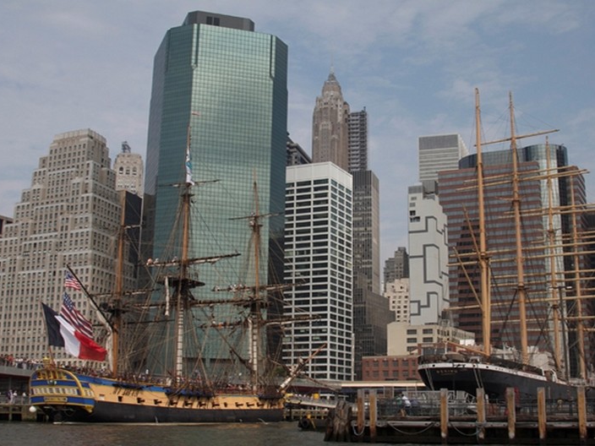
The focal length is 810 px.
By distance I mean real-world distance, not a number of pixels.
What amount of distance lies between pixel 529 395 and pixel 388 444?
31.6 metres

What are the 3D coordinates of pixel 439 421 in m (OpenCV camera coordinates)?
(8.31, 11.56, 47.30)

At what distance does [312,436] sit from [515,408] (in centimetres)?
1666

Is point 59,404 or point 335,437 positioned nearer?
point 335,437

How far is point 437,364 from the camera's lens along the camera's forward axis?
72494 mm

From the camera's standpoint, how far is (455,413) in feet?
180

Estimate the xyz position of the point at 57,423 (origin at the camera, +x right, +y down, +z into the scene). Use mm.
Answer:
(-20892, 17447, 71225)

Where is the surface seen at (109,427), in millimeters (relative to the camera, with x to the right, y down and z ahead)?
(-15472, 16870, 67355)

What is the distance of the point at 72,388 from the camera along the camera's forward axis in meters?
69.7

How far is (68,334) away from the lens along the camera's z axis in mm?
70071

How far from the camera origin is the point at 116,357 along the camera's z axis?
80347mm

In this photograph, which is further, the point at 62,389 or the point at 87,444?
the point at 62,389

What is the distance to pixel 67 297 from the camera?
7095 cm

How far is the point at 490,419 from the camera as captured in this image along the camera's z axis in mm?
47421

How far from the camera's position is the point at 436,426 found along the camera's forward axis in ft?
155

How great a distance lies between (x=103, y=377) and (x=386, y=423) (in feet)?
116

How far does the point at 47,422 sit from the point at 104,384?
9.16 meters

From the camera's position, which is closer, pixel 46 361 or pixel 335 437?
pixel 335 437

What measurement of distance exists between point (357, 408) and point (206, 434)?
18.7 meters

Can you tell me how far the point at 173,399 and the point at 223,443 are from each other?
26887 mm

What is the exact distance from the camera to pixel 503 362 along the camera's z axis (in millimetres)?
74728
